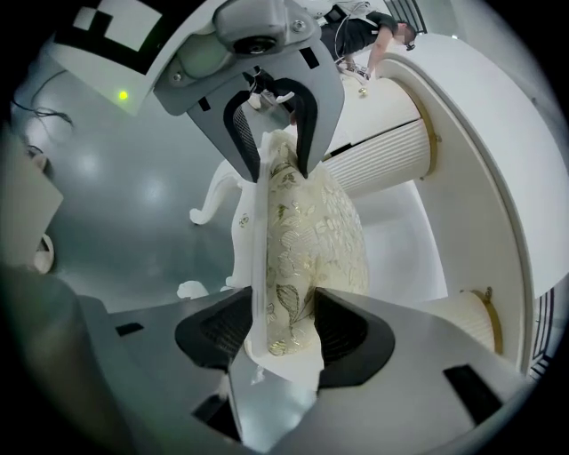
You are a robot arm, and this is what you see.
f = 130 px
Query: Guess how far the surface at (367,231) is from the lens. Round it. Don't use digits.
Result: Seventy-one centimetres
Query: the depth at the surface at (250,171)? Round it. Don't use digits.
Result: Twelve centimetres
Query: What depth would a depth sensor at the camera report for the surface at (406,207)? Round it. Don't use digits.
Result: Fifty-nine centimetres
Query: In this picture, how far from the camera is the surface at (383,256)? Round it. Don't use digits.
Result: Sixty-one centimetres
